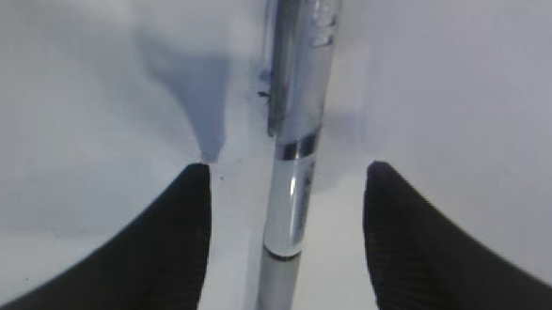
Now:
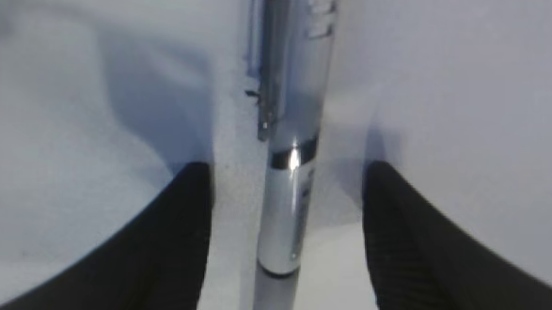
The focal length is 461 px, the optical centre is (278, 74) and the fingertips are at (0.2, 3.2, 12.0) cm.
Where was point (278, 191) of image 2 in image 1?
[283, 180]
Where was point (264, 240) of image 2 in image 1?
[270, 225]
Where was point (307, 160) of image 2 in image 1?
[309, 152]
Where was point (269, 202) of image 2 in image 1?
[275, 191]
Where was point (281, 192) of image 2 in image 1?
[285, 181]
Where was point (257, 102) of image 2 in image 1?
[267, 102]
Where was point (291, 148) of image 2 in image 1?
[295, 142]
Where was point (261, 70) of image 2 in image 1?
[272, 74]
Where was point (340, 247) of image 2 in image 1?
[342, 243]
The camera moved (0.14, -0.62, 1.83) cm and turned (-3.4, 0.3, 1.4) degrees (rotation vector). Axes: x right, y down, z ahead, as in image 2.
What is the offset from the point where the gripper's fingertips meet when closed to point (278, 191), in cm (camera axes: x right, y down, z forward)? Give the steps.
Same point in image 1: (283, 180)
Lens distortion: small
With the camera's turn undone = (283, 180) rotated by (3.4, -0.3, -1.4) degrees = (283, 151)
Disparity in y = 151 - 191 = -40 px
Pixels from centre = 151 - 74 = 77 px
Depth = (focal length · move down - pixels from centre · move ahead) / disparity = (461 · (-0.62) - 77 · 1.83) / (-40) = (-285.82 - 140.91) / (-40) = -426.73 / (-40) = 10.7 cm
Right of the camera = (x - centre x) · depth / focal length = (278 - 278) · 10.7 / 461 = 0.0 cm
Down from the camera = (y - centre y) · depth / focal length = (191 - 74) · 10.7 / 461 = 2.7 cm
Offset = (right, down, depth) - fingertips = (0.0, 2.7, 10.7) - (0.2, 3.2, 12.0) = (-0.2, -0.5, -1.3) cm
Between the fingers? yes
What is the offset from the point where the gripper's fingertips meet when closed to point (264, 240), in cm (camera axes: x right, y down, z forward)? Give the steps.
Same point in image 1: (270, 225)
Lens distortion: small
With the camera's turn undone = (270, 225) rotated by (3.4, -0.3, -1.4) degrees = (271, 195)
Disparity in y = 195 - 240 = -45 px
Pixels from centre = 195 - 74 = 121 px
Depth = (focal length · move down - pixels from centre · move ahead) / disparity = (461 · (-0.62) - 121 · 1.83) / (-45) = (-285.82 - 221.43) / (-45) = -507.25 / (-45) = 11.3 cm
Right of the camera = (x - centre x) · depth / focal length = (264 - 278) · 11.3 / 461 = -0.3 cm
Down from the camera = (y - centre y) · depth / focal length = (240 - 74) · 11.3 / 461 = 4.1 cm
Offset = (right, down, depth) - fingertips = (-0.3, 4.1, 11.3) - (0.2, 3.2, 12.0) = (-0.5, 0.9, -0.7) cm
Between the fingers? yes
